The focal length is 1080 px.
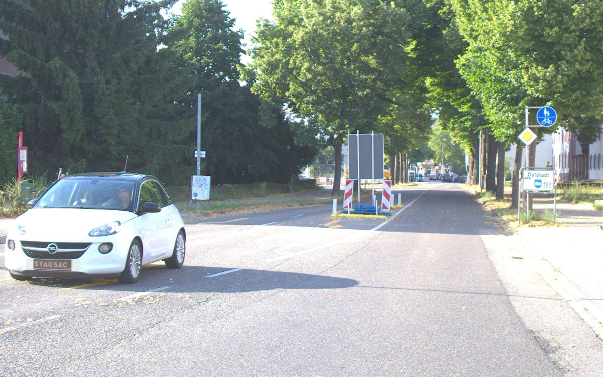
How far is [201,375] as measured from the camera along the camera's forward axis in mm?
8068

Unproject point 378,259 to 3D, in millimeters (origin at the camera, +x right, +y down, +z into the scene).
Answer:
(1451, 1363, 19797)

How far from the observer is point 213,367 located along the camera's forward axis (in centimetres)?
842

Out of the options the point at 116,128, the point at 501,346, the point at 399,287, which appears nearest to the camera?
the point at 501,346

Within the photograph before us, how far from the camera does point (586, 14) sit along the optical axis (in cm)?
3052

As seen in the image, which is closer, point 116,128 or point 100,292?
point 100,292

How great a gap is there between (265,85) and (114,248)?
4442 cm

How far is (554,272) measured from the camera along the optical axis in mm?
18134

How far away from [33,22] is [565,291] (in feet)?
112

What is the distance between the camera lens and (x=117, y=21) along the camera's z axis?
145 feet

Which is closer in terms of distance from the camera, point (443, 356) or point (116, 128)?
point (443, 356)

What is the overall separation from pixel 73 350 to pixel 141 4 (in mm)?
40300

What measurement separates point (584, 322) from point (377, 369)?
4204 millimetres

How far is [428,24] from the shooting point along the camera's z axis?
206 ft

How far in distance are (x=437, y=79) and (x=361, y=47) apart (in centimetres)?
2275

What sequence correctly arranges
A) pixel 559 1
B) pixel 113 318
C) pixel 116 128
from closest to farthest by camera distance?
pixel 113 318, pixel 559 1, pixel 116 128

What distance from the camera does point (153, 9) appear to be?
46002 mm

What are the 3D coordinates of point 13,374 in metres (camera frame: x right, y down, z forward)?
(-2.12, 1.39, 7.98)

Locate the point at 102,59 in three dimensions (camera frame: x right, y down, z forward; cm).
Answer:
(-788, -498, 4300)

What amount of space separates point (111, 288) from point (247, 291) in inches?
68.5

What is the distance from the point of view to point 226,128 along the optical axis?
214ft

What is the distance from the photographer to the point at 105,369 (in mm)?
8144

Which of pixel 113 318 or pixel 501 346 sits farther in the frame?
pixel 113 318
